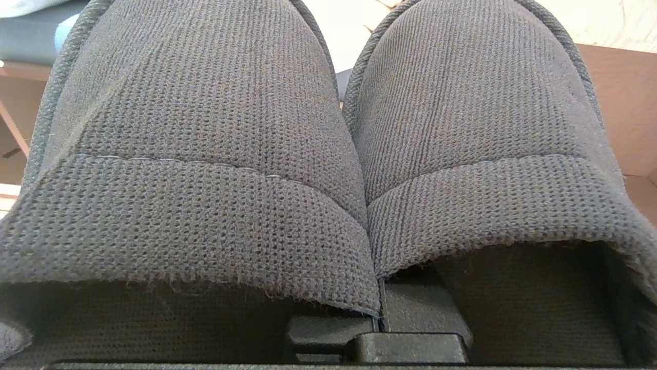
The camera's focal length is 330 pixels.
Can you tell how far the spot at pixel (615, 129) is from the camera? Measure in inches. 46.9 in
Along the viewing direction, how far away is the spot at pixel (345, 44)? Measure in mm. 581 mm
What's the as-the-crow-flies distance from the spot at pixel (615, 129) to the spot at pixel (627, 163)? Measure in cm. 19.5 cm
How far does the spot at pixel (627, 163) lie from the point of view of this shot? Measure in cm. 128.0 cm
